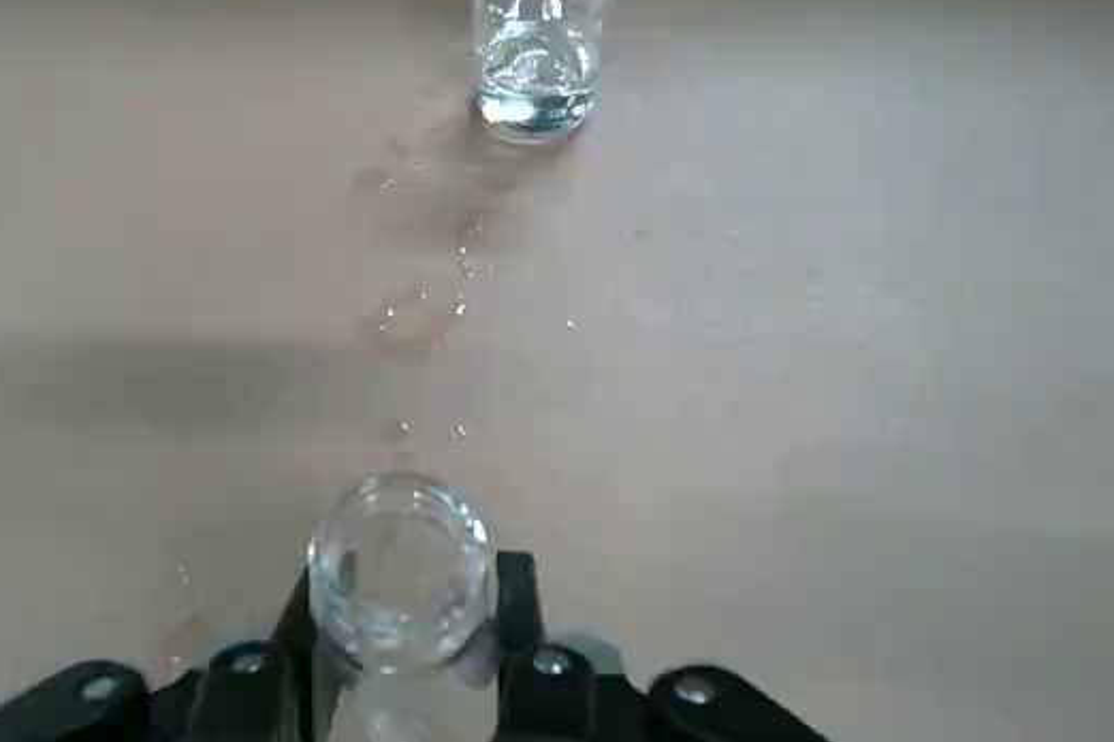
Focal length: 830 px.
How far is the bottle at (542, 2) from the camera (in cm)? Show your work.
Physical size ≈ 4.6 cm
Edge pixels: (475, 5), (586, 1)
Size in the image = √((586 − 475)² + (5 − 1)²) = 111 px
Depth = focal length × physical size ÷ size in the image = 830 × 4.6 ÷ 111 = 34.4 cm
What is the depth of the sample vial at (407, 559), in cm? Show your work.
Physical size ≈ 4.1 cm
Edge pixels: (356, 701), (437, 481)
Size in the image = √((437 − 356)² + (701 − 481)²) = 234 px
Depth = focal length × physical size ÷ size in the image = 830 × 4.1 ÷ 234 = 14.5 cm
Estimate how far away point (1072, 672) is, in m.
0.250
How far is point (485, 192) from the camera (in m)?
0.370
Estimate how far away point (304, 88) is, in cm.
41.5
